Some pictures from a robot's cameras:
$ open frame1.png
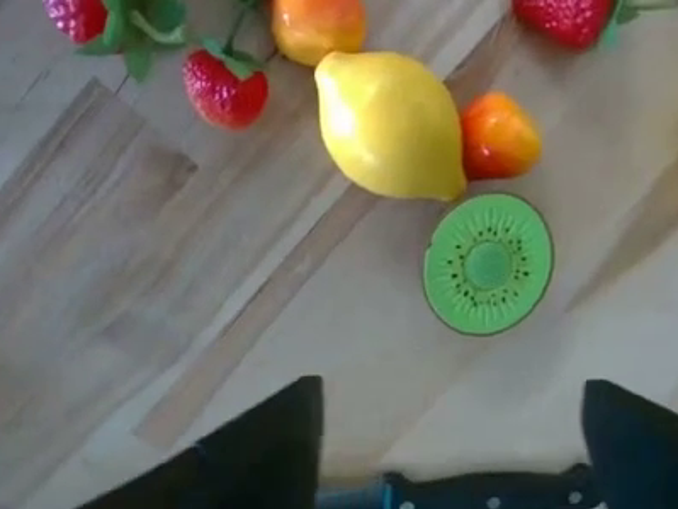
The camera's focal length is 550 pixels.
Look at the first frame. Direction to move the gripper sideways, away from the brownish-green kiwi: left.
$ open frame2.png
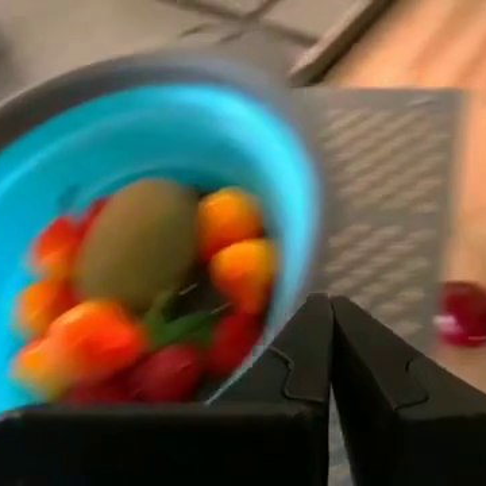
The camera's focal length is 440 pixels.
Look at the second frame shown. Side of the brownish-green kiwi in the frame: left.
